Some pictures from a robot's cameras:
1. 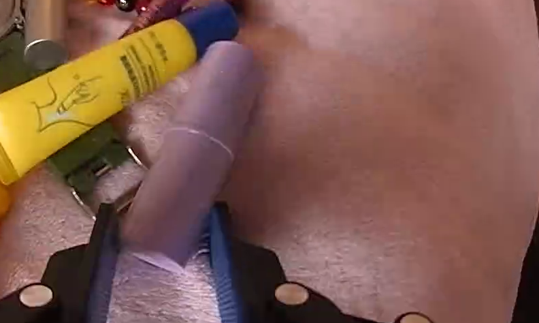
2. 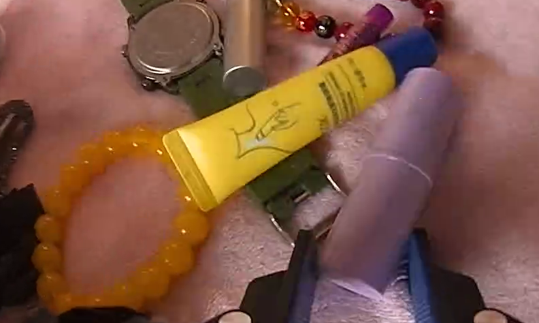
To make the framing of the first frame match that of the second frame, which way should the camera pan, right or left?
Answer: Left
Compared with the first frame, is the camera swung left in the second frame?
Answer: Yes
